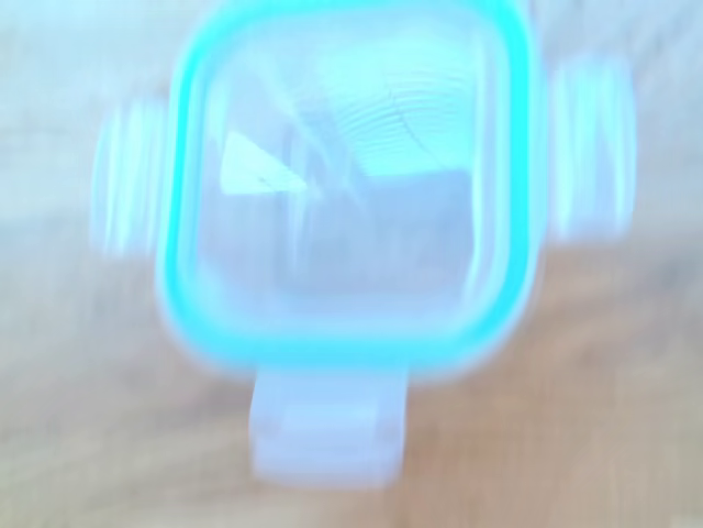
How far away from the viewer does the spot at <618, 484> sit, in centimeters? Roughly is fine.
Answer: 24 cm or so.
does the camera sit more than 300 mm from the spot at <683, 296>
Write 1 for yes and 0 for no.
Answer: 0
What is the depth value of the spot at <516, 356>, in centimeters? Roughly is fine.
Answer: About 25 cm.
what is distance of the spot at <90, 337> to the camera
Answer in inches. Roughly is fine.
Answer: It's roughly 12 in from the lens.
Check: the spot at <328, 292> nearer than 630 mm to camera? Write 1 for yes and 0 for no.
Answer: 1
